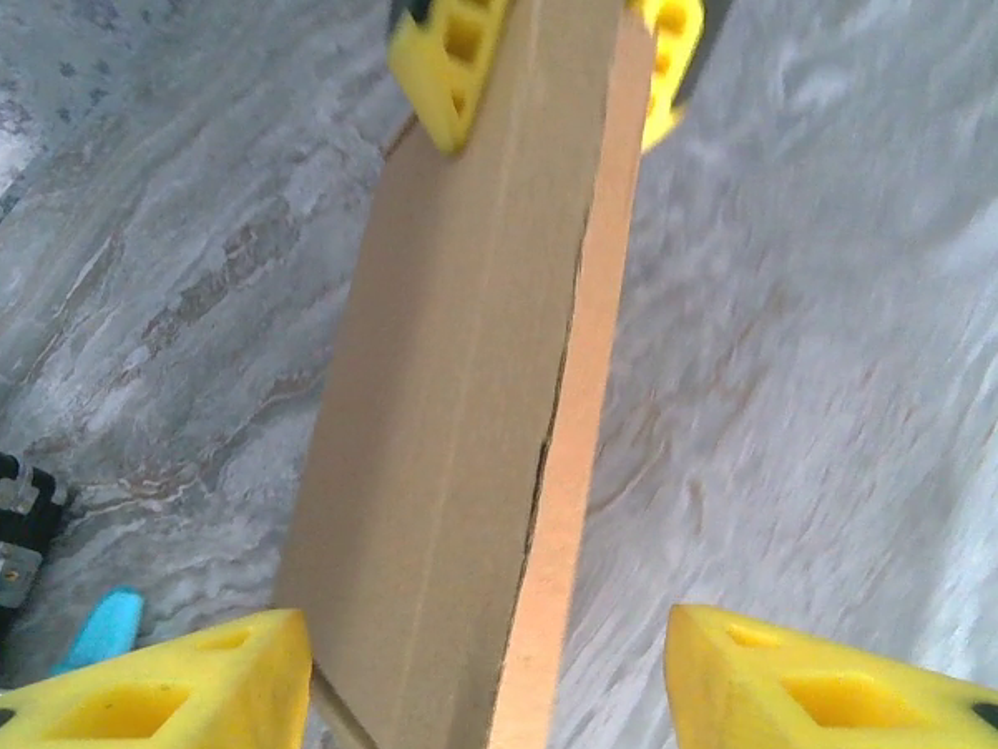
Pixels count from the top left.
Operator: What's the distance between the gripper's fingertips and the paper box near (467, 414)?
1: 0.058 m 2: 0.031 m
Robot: 1
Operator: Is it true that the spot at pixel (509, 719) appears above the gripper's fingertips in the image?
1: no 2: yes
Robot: 1
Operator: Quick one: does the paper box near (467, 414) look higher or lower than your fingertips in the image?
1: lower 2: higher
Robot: 2
